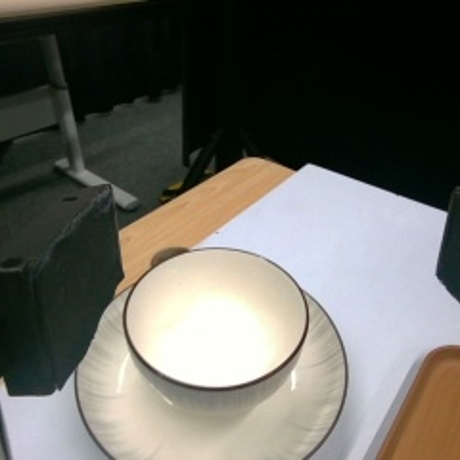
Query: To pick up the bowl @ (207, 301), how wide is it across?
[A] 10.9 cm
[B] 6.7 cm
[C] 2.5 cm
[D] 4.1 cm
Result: A
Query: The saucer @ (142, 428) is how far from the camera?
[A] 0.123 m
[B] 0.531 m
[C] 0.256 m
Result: C
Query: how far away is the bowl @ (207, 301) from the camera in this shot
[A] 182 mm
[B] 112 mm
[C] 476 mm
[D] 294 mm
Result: D
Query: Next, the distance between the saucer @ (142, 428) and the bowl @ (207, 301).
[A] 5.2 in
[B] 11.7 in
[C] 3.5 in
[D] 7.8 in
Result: C
